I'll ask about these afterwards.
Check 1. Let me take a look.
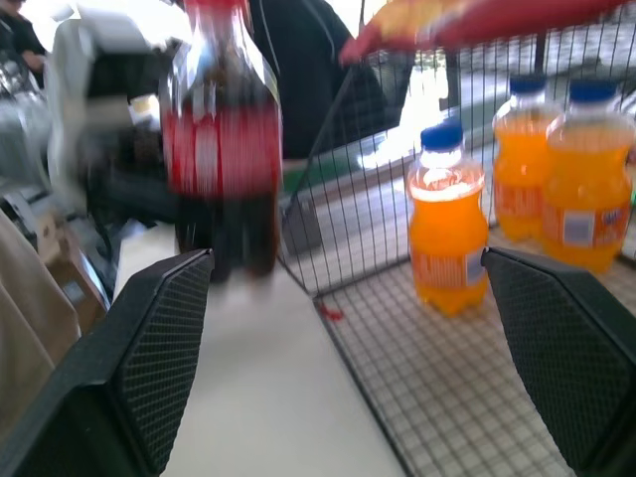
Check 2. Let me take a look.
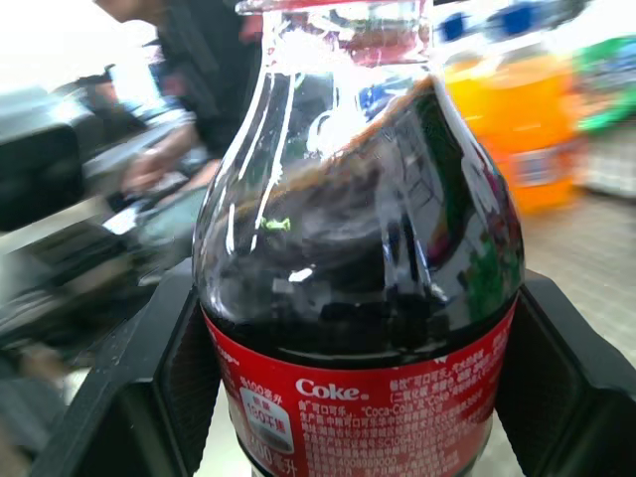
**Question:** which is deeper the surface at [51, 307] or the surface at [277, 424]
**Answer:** The surface at [51, 307]

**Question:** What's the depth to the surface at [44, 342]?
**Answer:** 14.0 centimeters

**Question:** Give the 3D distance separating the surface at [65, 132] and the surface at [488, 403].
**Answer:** 14.3 centimeters

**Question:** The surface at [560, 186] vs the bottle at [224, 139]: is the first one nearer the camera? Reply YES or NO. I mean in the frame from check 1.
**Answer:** NO

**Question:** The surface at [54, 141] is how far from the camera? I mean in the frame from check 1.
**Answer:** 19.3 centimeters

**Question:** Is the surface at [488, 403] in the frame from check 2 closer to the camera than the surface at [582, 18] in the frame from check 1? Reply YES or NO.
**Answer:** YES

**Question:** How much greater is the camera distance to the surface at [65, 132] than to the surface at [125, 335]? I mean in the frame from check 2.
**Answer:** 6.7 centimeters

